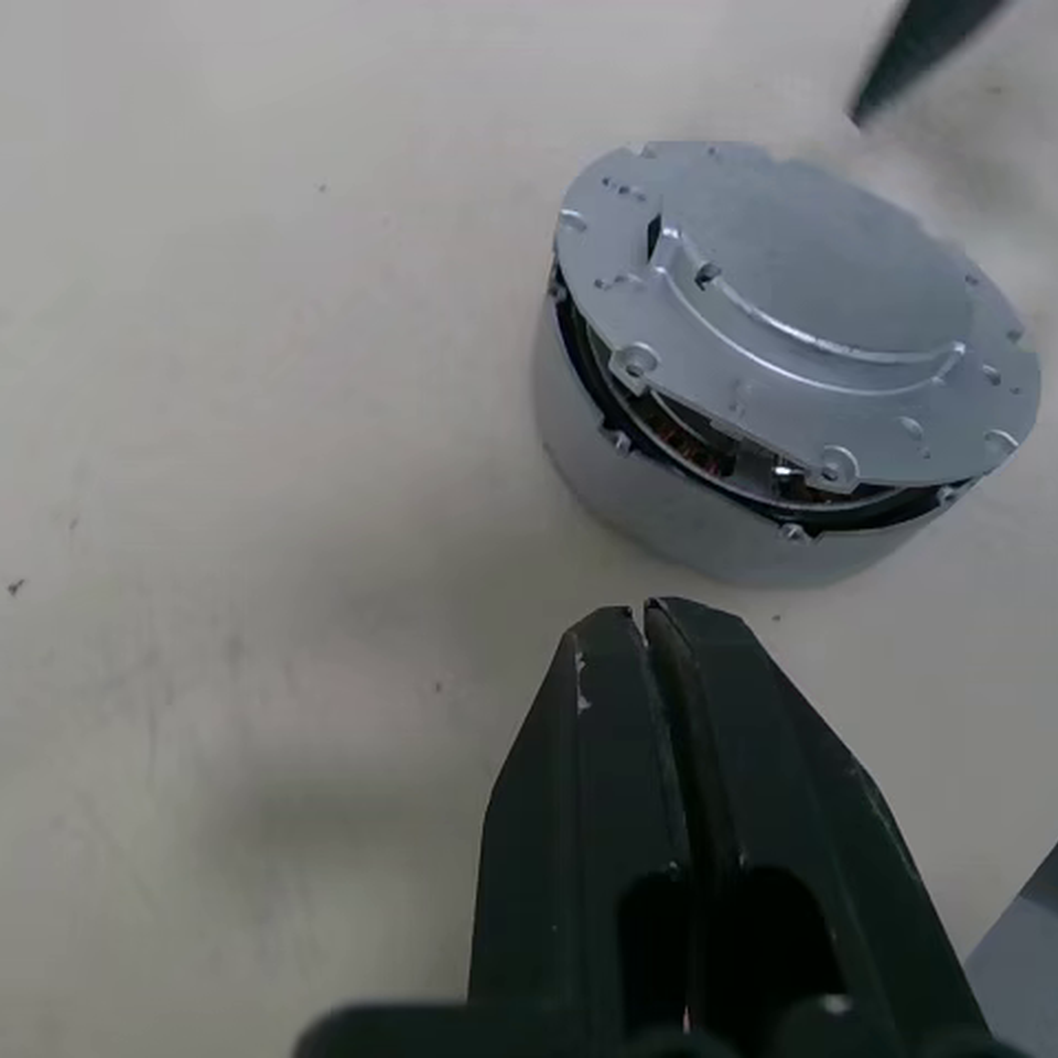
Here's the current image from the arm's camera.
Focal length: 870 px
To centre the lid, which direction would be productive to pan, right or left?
Right

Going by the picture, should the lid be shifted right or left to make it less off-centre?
Left

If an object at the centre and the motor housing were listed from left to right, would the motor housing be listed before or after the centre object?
After

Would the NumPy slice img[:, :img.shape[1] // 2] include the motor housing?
No

